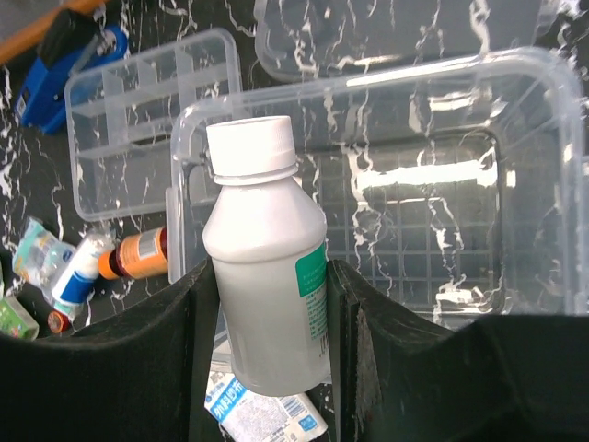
**Question:** What size is the white bottle at column 264, row 229 along its longest edge? Measure in millimetres. Number only.
**Answer:** 102

**Question:** 20 millimetres of clearance, enough for the white bottle at column 264, row 229? (yes/no)
**Answer:** no

**Question:** At what distance from the camera does the white bottle at column 264, row 229 appear? Measure in millimetres. Number only.
**Answer:** 119

